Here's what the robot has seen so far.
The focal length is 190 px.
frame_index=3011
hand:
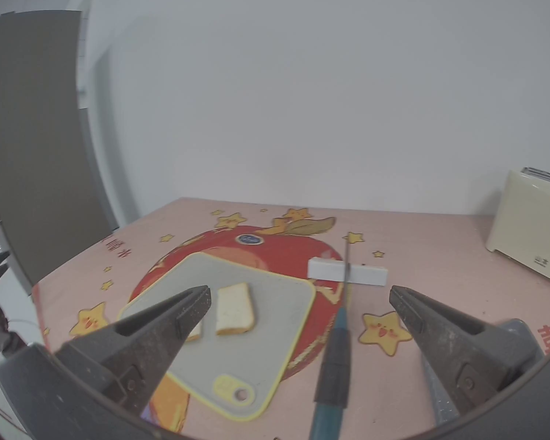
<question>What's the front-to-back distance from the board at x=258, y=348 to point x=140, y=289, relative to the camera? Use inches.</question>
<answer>4.0 inches</answer>
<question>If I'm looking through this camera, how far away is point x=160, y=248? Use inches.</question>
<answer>16.4 inches</answer>
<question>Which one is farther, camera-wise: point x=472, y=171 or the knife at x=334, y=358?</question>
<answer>Point x=472, y=171</answer>
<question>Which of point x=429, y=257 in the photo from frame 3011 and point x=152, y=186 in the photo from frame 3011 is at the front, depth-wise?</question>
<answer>Point x=429, y=257 in the photo from frame 3011</answer>
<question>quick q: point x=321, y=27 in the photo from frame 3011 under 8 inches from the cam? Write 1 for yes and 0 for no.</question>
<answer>0</answer>
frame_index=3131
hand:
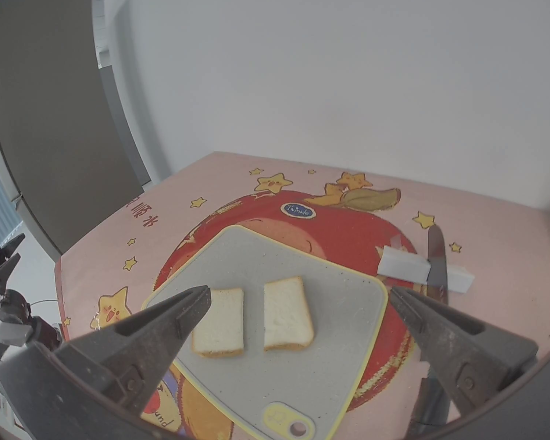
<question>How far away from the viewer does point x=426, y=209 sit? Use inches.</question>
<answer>10.7 inches</answer>
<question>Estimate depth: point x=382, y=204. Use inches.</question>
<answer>11.9 inches</answer>
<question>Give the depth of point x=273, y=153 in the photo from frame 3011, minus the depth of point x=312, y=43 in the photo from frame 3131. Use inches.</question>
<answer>8.4 inches</answer>
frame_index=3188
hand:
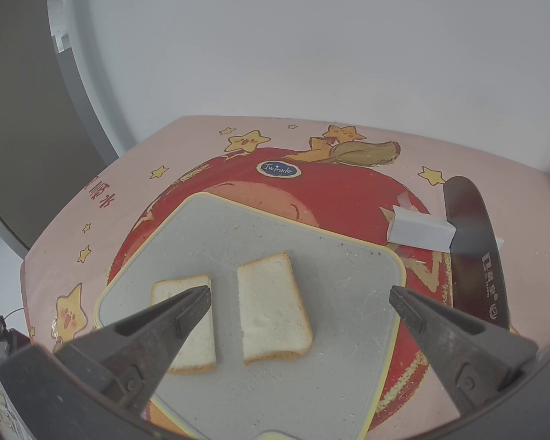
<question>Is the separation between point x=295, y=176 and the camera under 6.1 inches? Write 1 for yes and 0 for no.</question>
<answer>0</answer>
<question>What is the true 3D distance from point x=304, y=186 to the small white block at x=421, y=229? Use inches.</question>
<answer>5.4 inches</answer>
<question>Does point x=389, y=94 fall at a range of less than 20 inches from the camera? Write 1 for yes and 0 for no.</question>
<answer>1</answer>
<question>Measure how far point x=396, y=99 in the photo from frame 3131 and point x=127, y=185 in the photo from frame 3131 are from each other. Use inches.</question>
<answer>39.4 inches</answer>
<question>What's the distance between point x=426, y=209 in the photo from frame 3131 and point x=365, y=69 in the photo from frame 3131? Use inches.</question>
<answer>11.1 inches</answer>
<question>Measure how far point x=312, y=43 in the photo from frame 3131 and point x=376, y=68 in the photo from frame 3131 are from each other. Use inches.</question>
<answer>5.5 inches</answer>
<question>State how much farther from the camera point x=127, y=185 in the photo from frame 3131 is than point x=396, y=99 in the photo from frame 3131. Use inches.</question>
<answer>18.6 inches</answer>
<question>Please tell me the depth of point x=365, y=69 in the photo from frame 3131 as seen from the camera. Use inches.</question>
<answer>10.2 inches</answer>
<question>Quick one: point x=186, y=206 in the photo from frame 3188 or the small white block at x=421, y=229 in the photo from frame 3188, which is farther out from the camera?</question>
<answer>Point x=186, y=206 in the photo from frame 3188</answer>
